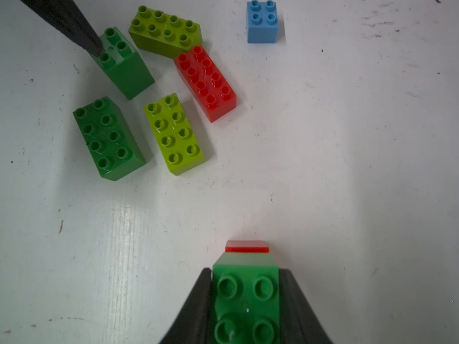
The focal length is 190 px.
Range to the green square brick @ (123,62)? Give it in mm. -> 163 millimetres
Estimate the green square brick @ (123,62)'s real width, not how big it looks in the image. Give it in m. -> 0.032 metres
